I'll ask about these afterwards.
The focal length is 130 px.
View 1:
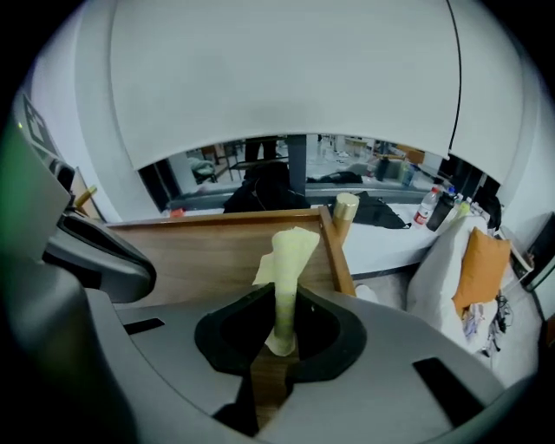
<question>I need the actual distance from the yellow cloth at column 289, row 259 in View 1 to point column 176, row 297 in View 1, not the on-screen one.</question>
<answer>14.0 cm.</answer>
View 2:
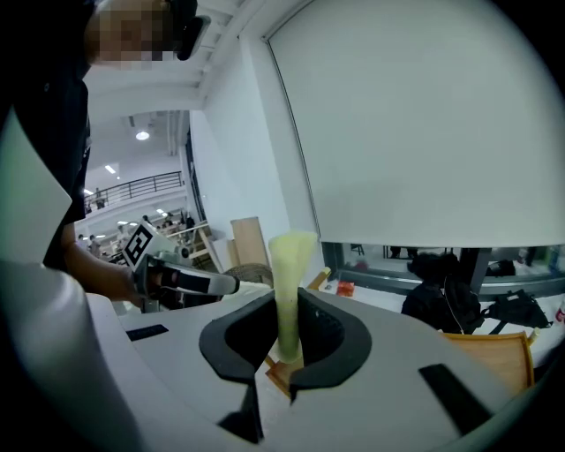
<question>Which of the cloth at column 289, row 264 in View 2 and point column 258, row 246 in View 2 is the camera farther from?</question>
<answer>Point column 258, row 246 in View 2.</answer>
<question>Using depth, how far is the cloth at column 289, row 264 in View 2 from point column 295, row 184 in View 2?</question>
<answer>69.7 cm.</answer>
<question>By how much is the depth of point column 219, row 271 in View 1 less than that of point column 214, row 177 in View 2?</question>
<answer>139.1 cm.</answer>
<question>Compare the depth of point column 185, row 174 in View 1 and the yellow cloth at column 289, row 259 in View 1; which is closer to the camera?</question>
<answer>The yellow cloth at column 289, row 259 in View 1.</answer>
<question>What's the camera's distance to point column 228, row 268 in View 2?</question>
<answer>164.4 cm.</answer>
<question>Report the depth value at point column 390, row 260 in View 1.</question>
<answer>42.9 cm.</answer>
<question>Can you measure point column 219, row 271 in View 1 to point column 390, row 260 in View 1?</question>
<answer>59.2 cm.</answer>
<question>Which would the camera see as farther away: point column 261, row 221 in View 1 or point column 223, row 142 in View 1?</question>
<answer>Point column 223, row 142 in View 1.</answer>
